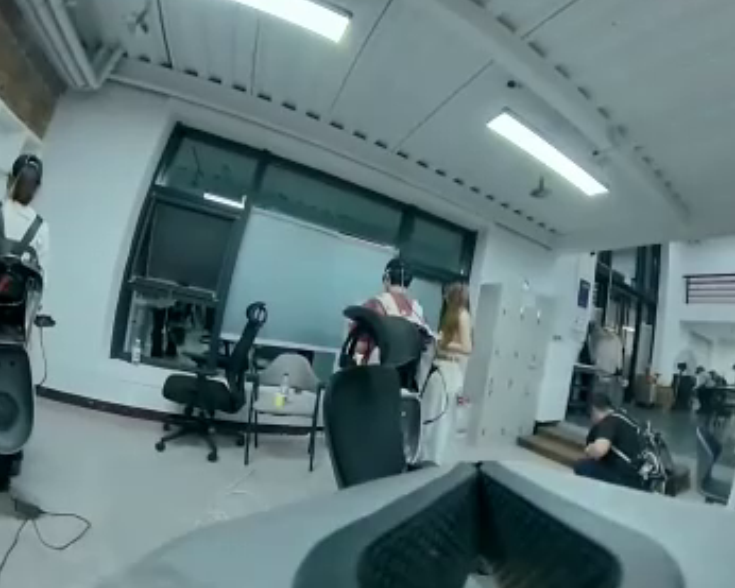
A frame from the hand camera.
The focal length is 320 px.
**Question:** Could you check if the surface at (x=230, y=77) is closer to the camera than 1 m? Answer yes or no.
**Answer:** no

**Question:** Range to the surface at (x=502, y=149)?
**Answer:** 2.52 m

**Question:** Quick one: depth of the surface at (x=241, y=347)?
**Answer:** 2.47 m

